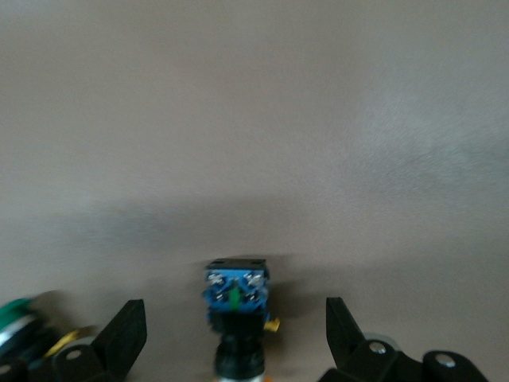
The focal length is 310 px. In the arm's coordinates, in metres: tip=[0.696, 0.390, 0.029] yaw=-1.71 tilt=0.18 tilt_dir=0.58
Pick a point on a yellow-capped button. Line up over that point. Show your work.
Yellow-capped button: at (237, 306)
Spot straight below the gripper: (238, 298)
Gap right in the image ≈ 0.000 m
Gap up in the image ≈ -0.004 m
Image right, in the arm's axes = (cos(yaw), sin(yaw)) = (cos(-1.71), sin(-1.71)) = (-0.139, -0.990)
Image up, in the arm's axes = (-sin(yaw), cos(yaw)) = (0.990, -0.139)
Move = gap right × image right + gap up × image up = 0.000 × (-0.139, -0.990) + (-0.004) × (0.990, -0.139) = (-0.004, 0.001) m
Goal = tip + move = (0.696, 0.390) + (-0.004, 0.001) = (0.692, 0.391) m
Distance to move = √((-0.004)² + 0.001²) = 0.004 m
Lined up to begin with (within 0.02 m)? 0.004 < 0.02, so yes
